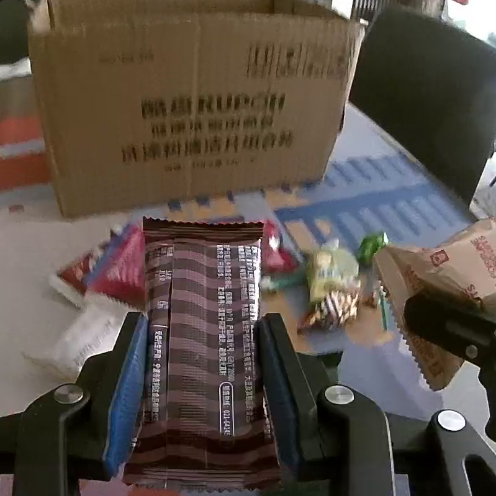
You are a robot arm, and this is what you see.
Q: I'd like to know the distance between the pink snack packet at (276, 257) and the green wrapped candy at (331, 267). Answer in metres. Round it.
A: 0.04 meters
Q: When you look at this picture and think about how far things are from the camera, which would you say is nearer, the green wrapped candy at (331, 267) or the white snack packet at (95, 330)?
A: the white snack packet
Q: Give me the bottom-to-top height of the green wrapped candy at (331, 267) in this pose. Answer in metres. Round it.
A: 0.02 meters
